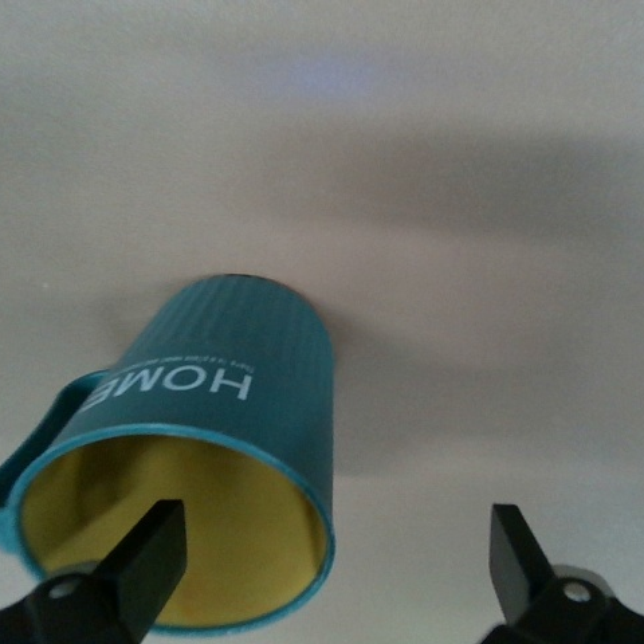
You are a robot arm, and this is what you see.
[request] Which way is the dark teal cup @ (211,415) from the fingertips, left or right, and how far?
[reply] left 2.9 cm
[request] Find the gripper-frame vertical offset from the pointing axis to the dark teal cup @ (211,415).
[reply] up 4.3 cm
[request] What distance is the dark teal cup @ (211,415) from the camera at?
[reply] ~12.3 cm
